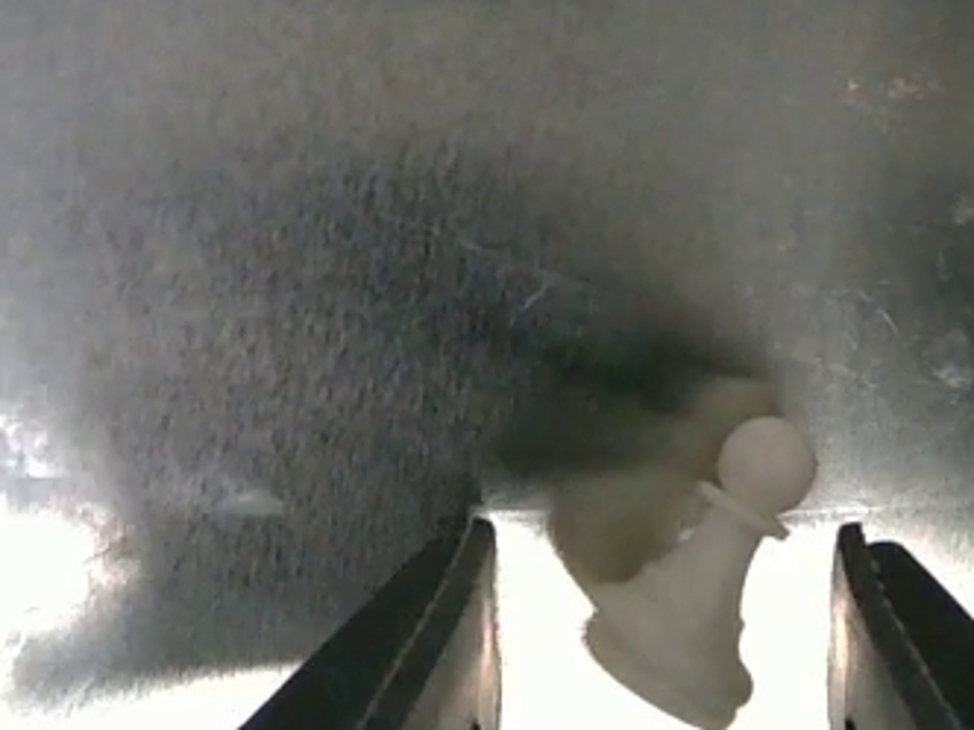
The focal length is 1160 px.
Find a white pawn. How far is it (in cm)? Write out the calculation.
Position in the image: (667, 628)
Edges: (653, 702), (733, 432)
Span in pixels = sqrt((733 - 653)^2 + (702 - 432)^2) = 282 px
Real span: about 2.6 cm
Distance from the camera = focal length * real span / span in pixels = 1160 * 2.6 / 282 = 10.7 cm
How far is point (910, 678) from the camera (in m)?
0.067
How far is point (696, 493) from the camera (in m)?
0.103
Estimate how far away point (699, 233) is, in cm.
9.8
